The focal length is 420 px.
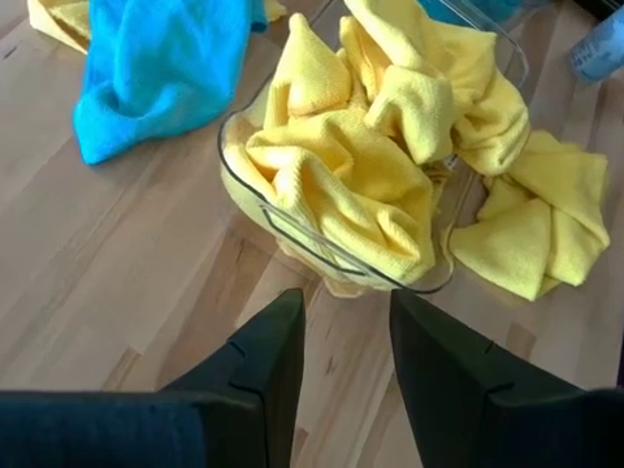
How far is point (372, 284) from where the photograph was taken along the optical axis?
0.275 m

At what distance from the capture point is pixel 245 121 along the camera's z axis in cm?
28.8

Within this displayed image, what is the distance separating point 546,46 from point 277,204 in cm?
50.1

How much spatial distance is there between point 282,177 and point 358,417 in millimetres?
204

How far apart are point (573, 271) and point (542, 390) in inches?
15.74

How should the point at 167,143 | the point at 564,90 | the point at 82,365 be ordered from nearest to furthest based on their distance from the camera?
the point at 82,365, the point at 167,143, the point at 564,90

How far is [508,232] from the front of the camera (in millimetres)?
401

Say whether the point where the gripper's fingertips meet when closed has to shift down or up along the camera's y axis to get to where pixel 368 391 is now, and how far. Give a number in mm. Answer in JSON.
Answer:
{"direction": "down", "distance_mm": 106}

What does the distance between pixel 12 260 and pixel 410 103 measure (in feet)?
0.920

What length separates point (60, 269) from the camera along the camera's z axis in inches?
11.45

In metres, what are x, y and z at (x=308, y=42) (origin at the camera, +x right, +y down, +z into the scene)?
(-0.002, -0.128, 0.281)

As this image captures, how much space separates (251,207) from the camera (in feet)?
0.898

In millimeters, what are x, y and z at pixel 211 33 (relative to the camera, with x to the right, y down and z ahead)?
(-82, -163, 342)

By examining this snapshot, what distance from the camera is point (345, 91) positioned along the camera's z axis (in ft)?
0.945

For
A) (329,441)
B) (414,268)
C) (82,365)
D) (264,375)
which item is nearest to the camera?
(264,375)

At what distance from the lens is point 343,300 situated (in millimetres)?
350

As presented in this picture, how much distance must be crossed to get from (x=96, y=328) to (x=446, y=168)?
279 millimetres

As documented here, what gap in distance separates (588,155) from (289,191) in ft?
1.217

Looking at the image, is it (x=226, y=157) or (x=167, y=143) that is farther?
(x=167, y=143)

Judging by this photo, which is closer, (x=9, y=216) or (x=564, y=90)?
(x=9, y=216)

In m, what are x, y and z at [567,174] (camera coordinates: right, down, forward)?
(0.259, -0.060, 0.423)

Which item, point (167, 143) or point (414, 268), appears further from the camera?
point (167, 143)

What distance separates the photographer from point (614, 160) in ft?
1.691

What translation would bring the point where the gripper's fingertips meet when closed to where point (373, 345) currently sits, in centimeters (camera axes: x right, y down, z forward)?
(4.0, 7.2, 23.7)

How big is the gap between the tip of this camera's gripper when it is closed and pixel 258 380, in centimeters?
5.1

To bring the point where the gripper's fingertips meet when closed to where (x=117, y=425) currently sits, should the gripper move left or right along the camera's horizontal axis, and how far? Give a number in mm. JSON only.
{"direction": "left", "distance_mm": 27}

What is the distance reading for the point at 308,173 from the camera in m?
0.231
